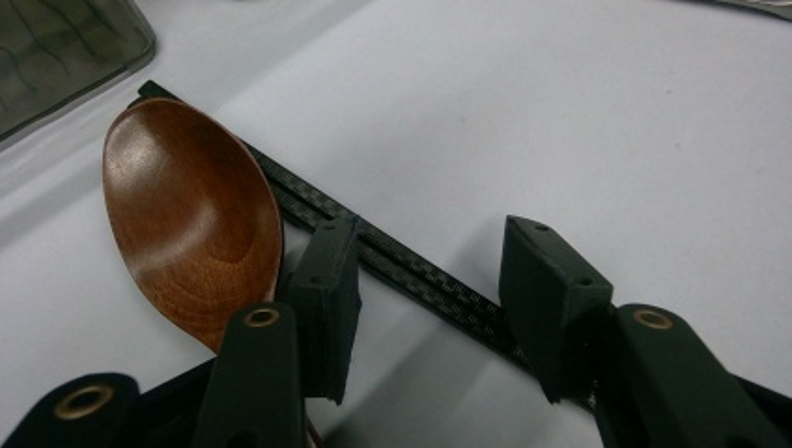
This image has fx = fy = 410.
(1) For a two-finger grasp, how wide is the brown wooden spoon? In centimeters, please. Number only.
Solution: 4.1
